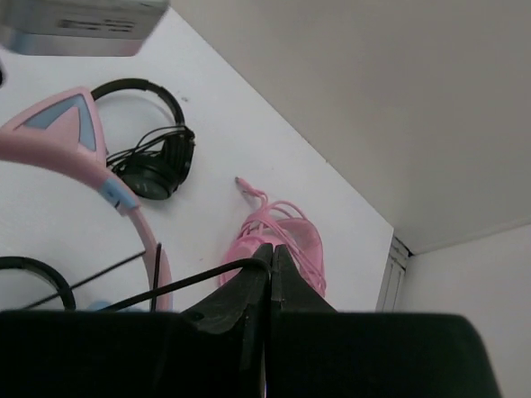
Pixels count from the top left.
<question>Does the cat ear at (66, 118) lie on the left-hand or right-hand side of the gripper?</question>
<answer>Left</answer>
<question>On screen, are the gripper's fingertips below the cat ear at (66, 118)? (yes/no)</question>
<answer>Yes</answer>
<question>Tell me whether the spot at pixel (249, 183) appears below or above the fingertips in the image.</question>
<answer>Above</answer>
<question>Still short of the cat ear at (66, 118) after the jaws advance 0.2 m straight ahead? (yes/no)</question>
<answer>No</answer>
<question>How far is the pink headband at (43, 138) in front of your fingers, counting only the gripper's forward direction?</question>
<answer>0.071 m</answer>
